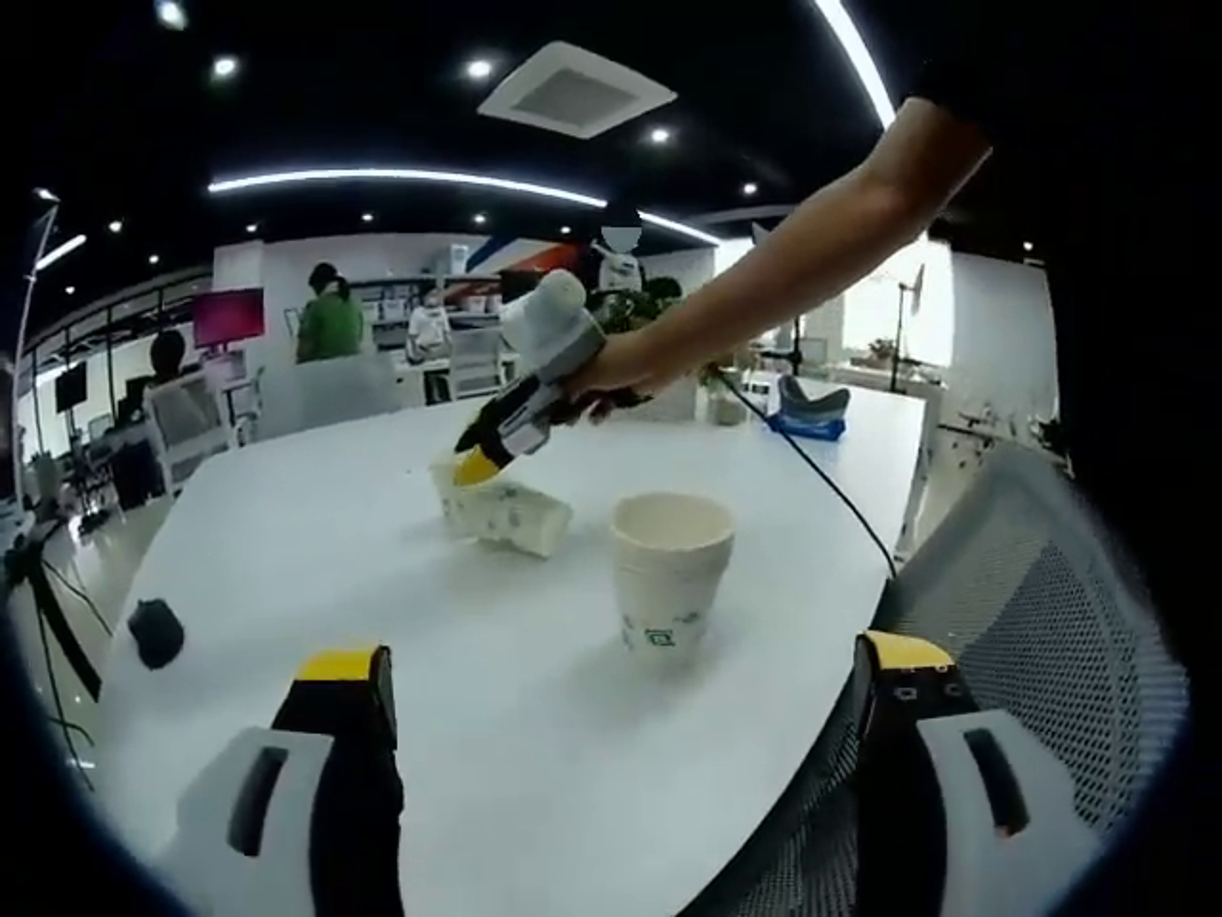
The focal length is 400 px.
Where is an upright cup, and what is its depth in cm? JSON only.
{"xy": [671, 570], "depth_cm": 19.8}
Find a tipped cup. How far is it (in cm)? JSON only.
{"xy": [510, 518], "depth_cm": 35.4}
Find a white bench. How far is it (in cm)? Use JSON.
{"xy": [478, 669], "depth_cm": 23.1}
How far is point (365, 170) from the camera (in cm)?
239.1
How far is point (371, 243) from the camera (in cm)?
409.6
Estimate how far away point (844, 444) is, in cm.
75.2
